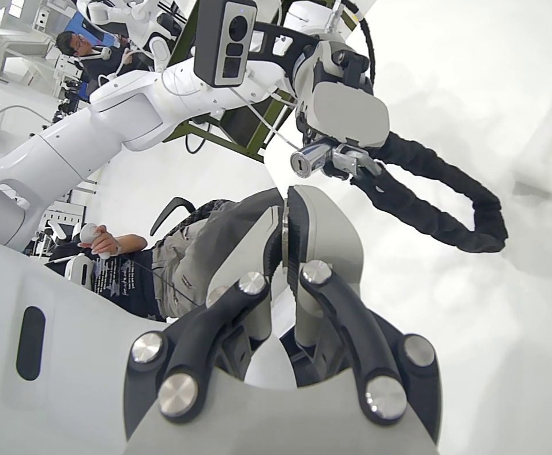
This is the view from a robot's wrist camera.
- real distance the surface at column 16, row 80 to the key at column 282, row 228: 6.37 m
- deeper of the key at column 282, row 228 and the surface at column 43, row 103: The surface at column 43, row 103
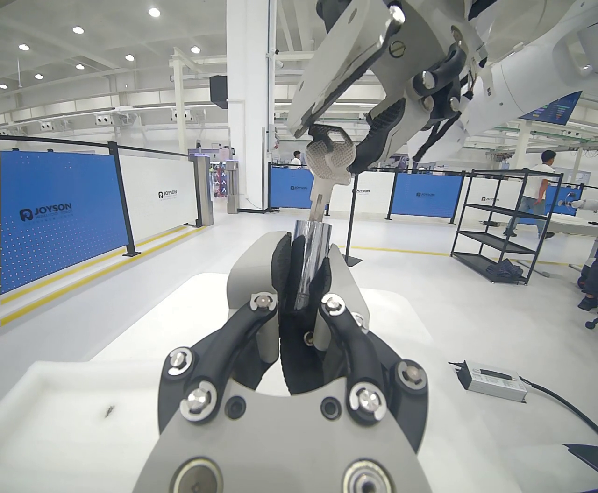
- real distance the surface at column 213, row 376 to the chrome lock cylinder at column 310, row 266: 0.06 m
- deeper of the surface at column 97, row 204 and the chrome lock cylinder at column 310, row 266: The surface at column 97, row 204
